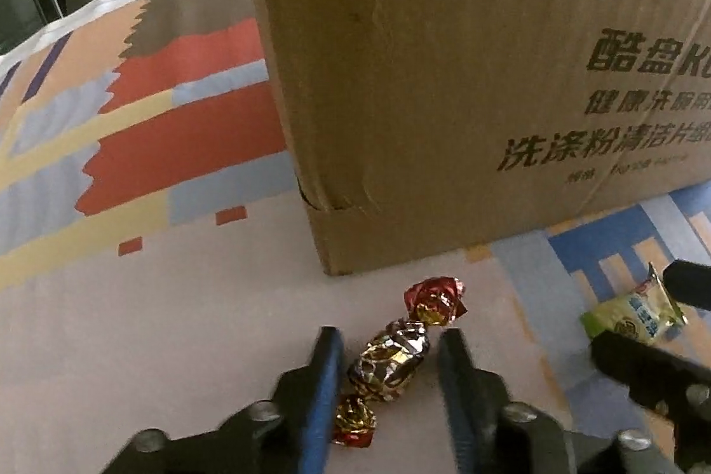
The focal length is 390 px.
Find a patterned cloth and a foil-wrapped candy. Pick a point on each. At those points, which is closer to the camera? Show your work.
Patterned cloth: at (103, 265), depth ≈ 13.9 cm
Foil-wrapped candy: at (389, 360), depth ≈ 10.6 cm
Comparison: 10.6 < 13.9
Closer: foil-wrapped candy
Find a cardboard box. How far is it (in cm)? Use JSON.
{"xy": [520, 19], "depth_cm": 6.1}
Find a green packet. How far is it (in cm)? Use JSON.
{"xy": [643, 314], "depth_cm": 11.9}
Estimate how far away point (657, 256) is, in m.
0.15
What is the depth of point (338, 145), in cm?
8.0
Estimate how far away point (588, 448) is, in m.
0.07
